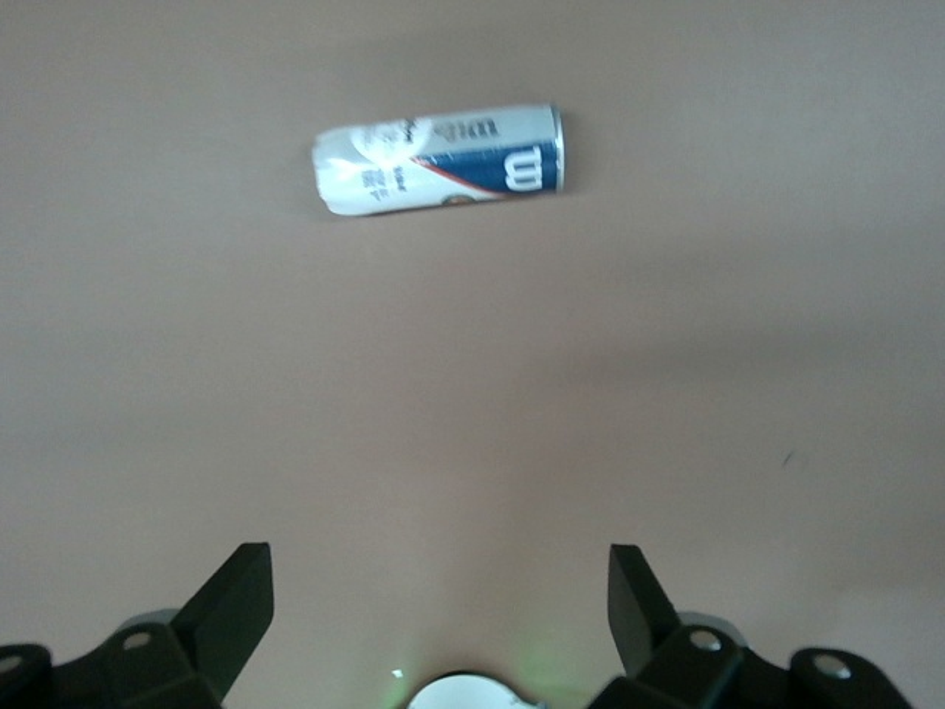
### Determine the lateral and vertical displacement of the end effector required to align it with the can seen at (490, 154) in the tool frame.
Right: 21 millimeters / up: 205 millimeters.

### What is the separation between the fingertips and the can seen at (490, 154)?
387 millimeters.

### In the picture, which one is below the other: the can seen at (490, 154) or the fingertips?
The fingertips.

